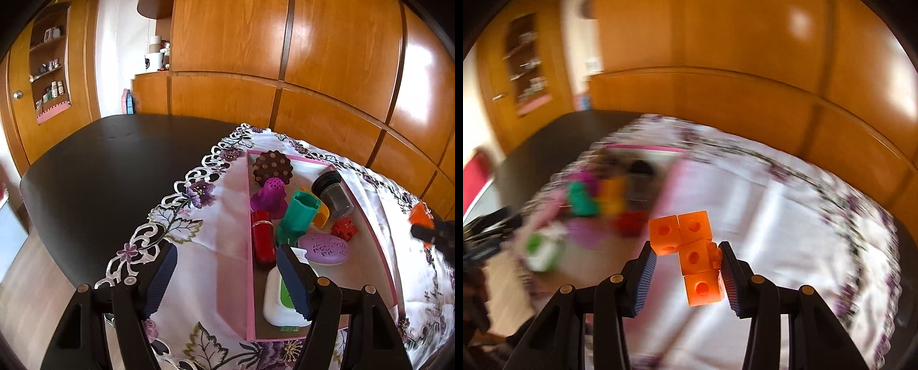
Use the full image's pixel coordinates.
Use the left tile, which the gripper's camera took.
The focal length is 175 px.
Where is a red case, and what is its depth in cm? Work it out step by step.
Location: (263, 237)
Edge pixels: (252, 239), (274, 237)
Apparent size = √((274 − 252)² + (239 − 237)²) = 22 px
Actual size ≈ 2.4 cm
Distance from the camera = focal length × actual size / apparent size = 175 × 2.4 / 22 = 19.1 cm
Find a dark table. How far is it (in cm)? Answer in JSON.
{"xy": [114, 170], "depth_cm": 30.1}
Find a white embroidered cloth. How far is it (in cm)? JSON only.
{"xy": [227, 219], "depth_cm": 22.9}
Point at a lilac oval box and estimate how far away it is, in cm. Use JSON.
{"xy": [327, 247], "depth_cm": 16.8}
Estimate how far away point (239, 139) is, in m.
0.418
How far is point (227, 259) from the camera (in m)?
0.185
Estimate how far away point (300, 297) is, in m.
0.070
